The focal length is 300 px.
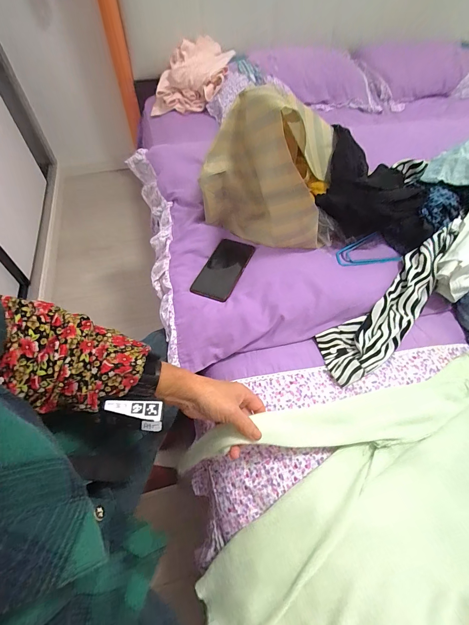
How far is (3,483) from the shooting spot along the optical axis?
0.134m

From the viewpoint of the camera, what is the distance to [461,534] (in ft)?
1.225

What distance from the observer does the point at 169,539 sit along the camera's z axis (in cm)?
77.4

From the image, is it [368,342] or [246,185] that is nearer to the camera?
[368,342]

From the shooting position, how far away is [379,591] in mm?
343

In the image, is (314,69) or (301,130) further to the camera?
(314,69)

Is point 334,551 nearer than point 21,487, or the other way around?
point 21,487

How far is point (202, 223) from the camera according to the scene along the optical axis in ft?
2.136

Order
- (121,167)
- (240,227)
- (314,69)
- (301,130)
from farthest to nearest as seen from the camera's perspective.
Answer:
1. (121,167)
2. (314,69)
3. (240,227)
4. (301,130)

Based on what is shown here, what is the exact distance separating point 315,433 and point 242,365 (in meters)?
0.166

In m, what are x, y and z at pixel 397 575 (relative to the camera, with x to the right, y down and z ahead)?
(0.193, 0.311, 0.350)

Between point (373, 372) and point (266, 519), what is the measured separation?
28.2 cm

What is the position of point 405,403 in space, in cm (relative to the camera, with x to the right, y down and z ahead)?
(26.5, 14.0, 45.9)

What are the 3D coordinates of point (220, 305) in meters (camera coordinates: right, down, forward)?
(-0.025, -0.013, 0.538)

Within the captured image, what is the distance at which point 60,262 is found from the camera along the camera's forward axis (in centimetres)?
129.2

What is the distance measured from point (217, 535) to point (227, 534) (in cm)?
3.4

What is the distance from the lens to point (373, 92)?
1299 mm

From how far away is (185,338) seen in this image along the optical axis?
0.517m

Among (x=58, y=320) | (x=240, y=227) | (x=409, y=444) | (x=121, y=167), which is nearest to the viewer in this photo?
(x=58, y=320)

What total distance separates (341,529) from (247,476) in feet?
0.451

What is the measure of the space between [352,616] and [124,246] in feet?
4.560

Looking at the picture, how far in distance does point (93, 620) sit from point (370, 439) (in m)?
0.375

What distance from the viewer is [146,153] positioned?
2.557 feet
